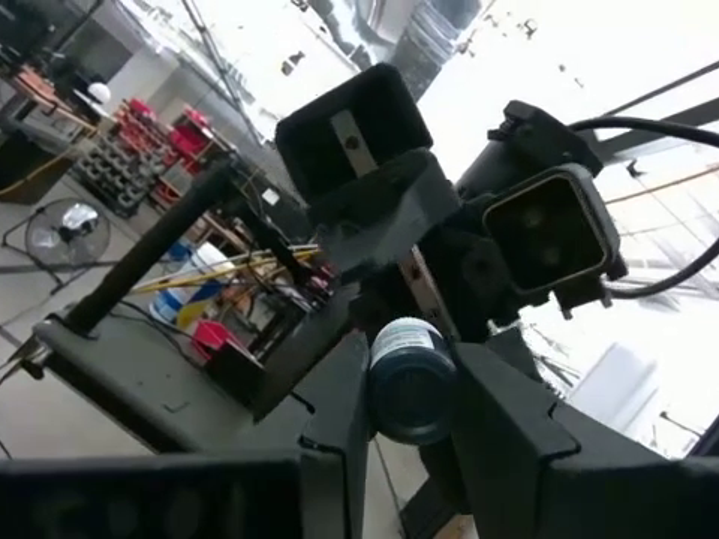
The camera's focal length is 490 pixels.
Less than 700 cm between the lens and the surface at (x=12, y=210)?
yes

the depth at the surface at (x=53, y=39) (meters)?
3.825

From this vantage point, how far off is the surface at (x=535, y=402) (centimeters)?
7.4

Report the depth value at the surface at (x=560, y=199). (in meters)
0.199

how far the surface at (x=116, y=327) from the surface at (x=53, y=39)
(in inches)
154.4

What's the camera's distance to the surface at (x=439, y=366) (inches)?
3.5

